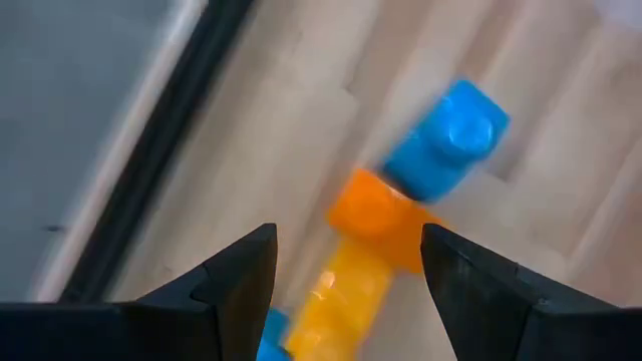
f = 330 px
(1) What's the distance between the spot at 54,172 and the spot at 91,156, in inches?
Solution: Somewhere around 1.1 inches.
(2) The spot at 560,183 — depth, in inches?
Solution: Maybe 7.2 inches.
(3) Distance, the spot at 521,327 to the spot at 221,59, in inches?
Solution: About 7.8 inches.
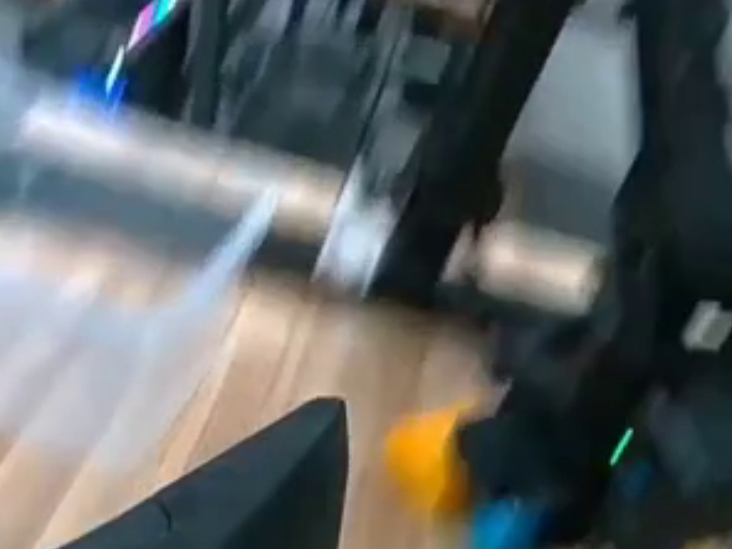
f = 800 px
(4) What's the distance between the spot at 68,152 and the spot at 406,231, in inches?
Solution: Somewhere around 13.0 inches.
(5) The spot at 574,70 — depth, in inches?
Solution: Maybe 152.7 inches.
(6) Distance, the spot at 678,107 to the spot at 253,451, in inches?
Solution: About 13.5 inches.
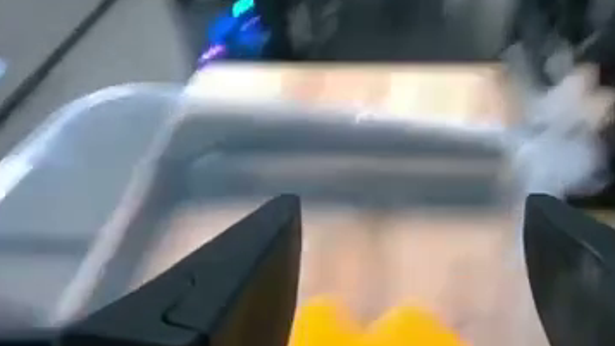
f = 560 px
(7) What's the distance between the spot at 540,119 and the spot at 297,31, in inches?
Solution: Somewhere around 55.1 inches.
(8) The spot at 123,228 — depth, in inches?
Solution: Maybe 16.8 inches.
(9) Distance, the spot at 123,228 to the spot at 109,43, in inches?
Solution: About 88.0 inches.
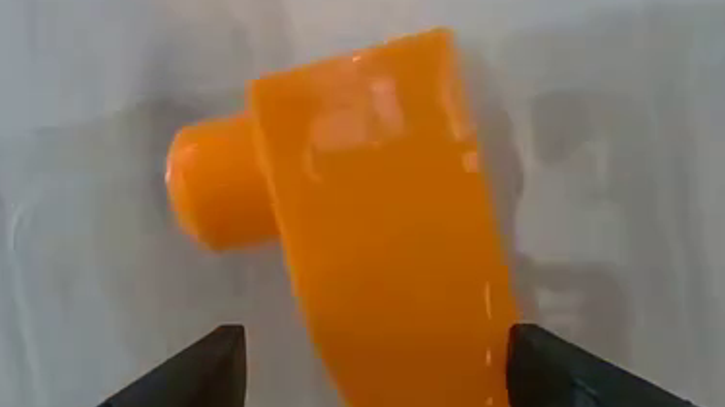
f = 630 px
(10) What's the distance between the spot at 101,125 and the spot at 357,347, in inches?
Solution: Somewhere around 3.2 inches.
(11) The spot at 669,165 — depth, in inches?
Solution: Maybe 5.5 inches.
(12) Distance, the spot at 669,165 to the spot at 508,185, in inches?
Solution: About 1.4 inches.
